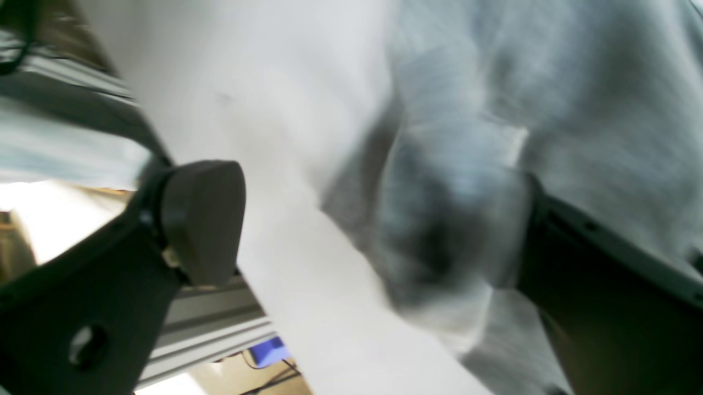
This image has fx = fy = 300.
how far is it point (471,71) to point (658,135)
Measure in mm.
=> 101 mm
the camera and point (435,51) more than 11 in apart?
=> no
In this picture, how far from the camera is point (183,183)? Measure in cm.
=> 6.8 cm
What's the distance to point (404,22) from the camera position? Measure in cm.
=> 22.2 cm
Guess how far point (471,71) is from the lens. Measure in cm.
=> 19.1 cm
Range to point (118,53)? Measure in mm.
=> 413 mm
